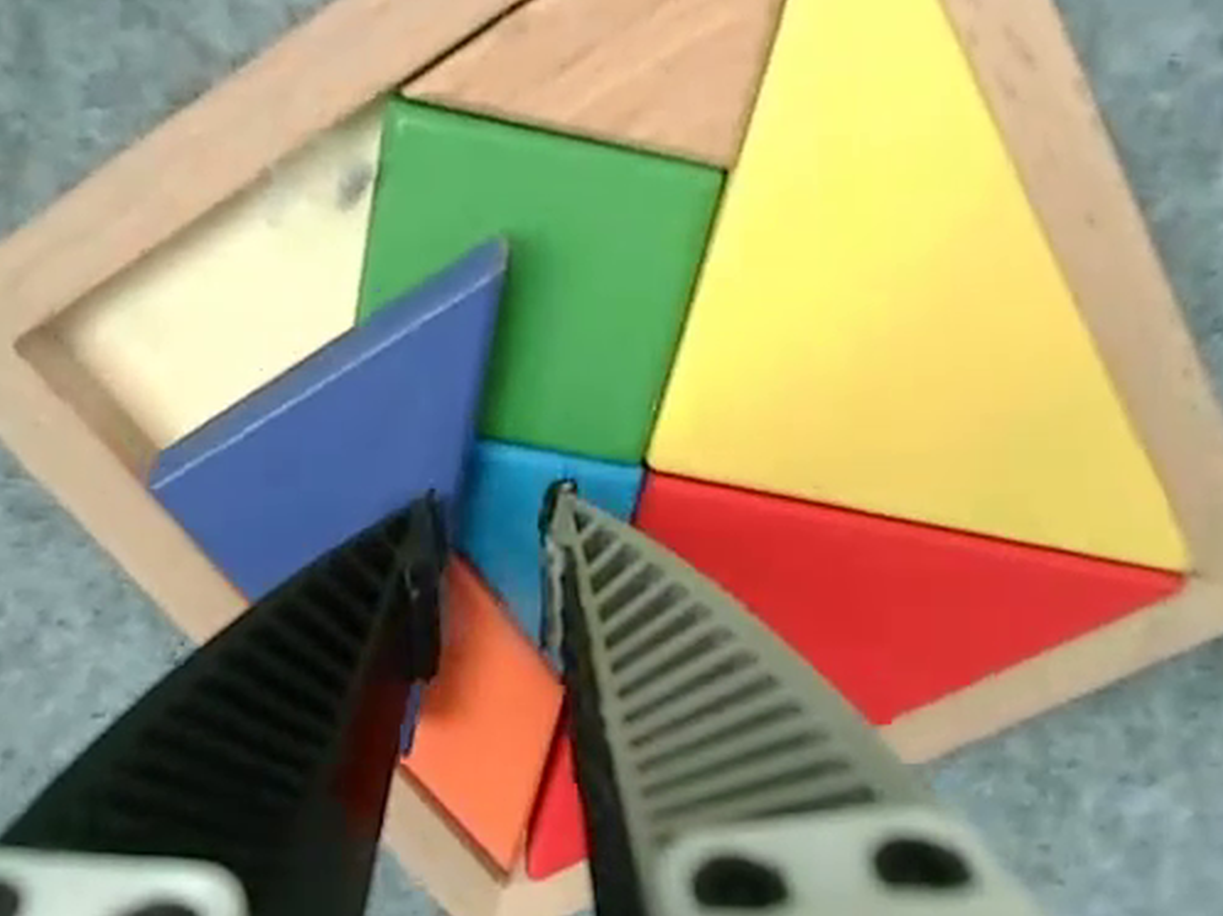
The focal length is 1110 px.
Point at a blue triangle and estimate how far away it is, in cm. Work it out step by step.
Pixel: (364, 430)
Opposite edges: (319, 352), (415, 497)
Apparent size = √((415 − 319)² + (497 − 352)²) = 174 px
Real size ≈ 2.0 cm
Distance = focal length × real size ÷ apparent size = 1110 × 2.0 ÷ 174 = 12.8 cm
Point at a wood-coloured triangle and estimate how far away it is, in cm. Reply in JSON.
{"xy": [642, 50], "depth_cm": 11.1}
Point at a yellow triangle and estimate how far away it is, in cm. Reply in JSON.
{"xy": [887, 357], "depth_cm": 12.4}
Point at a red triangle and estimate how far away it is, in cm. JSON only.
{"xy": [904, 610], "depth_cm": 13.7}
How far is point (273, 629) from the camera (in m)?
0.103
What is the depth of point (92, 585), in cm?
15.1
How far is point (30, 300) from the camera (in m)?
0.124
